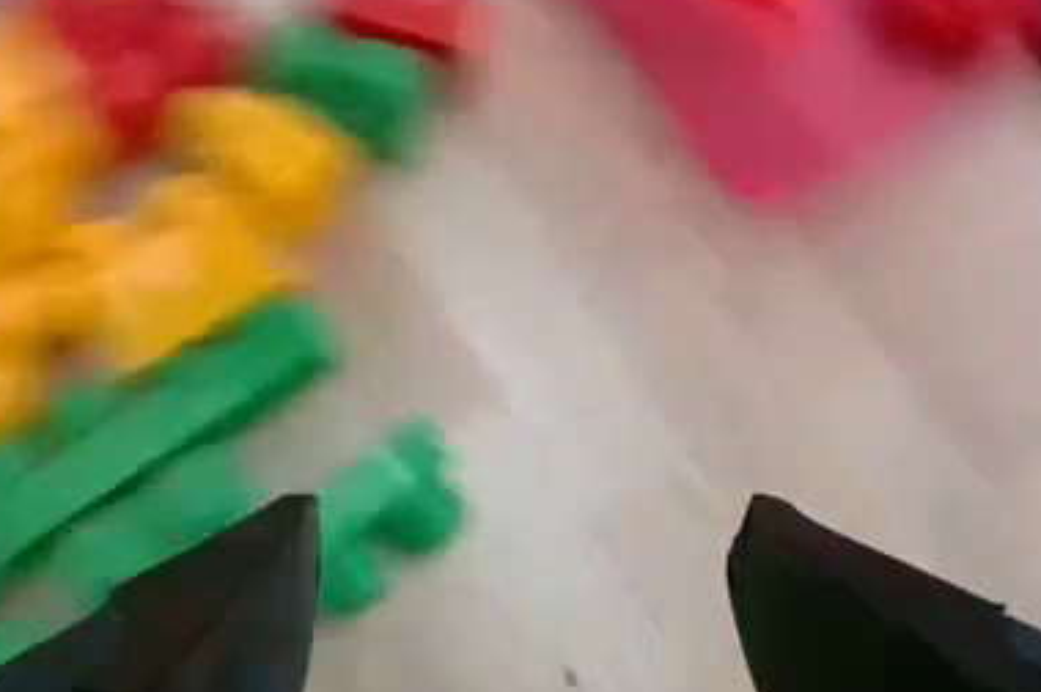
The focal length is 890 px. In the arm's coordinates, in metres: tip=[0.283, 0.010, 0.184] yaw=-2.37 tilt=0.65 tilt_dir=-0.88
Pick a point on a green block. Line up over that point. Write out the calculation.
Green block: pixel (355, 78)
Where the gripper would land: (443, 595)
Error right in the picture ≈ -0.033 m
Error up in the picture ≈ 0.172 m
Picture right, in the arm's axes = (cos(yaw), sin(yaw)) = (cos(-2.37), sin(-2.37)) = (-0.717, -0.697)
Picture up, in the arm's axes = (-sin(yaw), cos(yaw)) = (0.697, -0.717)
Move = error right * picture right + error up * picture up = -0.033 * (-0.717, -0.697) + 0.172 * (0.697, -0.717) = (0.144, -0.100) m
New position = tip + move = (0.283, 0.010) + (0.144, -0.100) = (0.427, -0.090) m
Distance to move = sqrt(0.144^2 + (-0.100)^2) = 0.175 m
Already lined up (within 0.02 m)? 0.175 >= 0.02, so no
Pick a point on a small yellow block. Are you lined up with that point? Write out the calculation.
Small yellow block: pixel (254, 135)
Where the gripper would land: (443, 595)
Error right in the picture ≈ -0.068 m
Error up in the picture ≈ 0.151 m
Picture right, in the arm's axes = (cos(yaw), sin(yaw)) = (cos(-2.37), sin(-2.37)) = (-0.717, -0.697)
Picture up, in the arm's axes = (-sin(yaw), cos(yaw)) = (0.697, -0.717)
Move = error right * picture right + error up * picture up = -0.068 * (-0.717, -0.697) + 0.151 * (0.697, -0.717) = (0.154, -0.061) m
New position = tip + move = (0.283, 0.010) + (0.154, -0.061) = (0.437, -0.051) m
Distance to move = sqrt(0.154^2 + (-0.061)^2) = 0.166 m
Lined up (within 0.02 m)? 0.166 >= 0.02, so no
